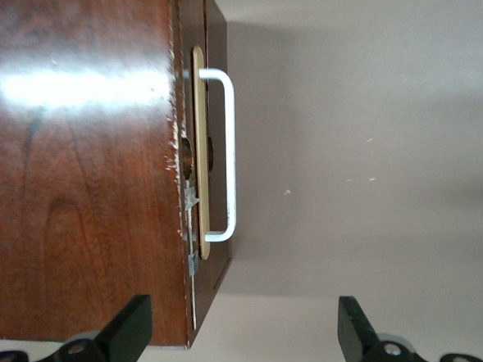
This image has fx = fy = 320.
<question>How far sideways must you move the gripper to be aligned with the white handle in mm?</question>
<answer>left by 33</answer>
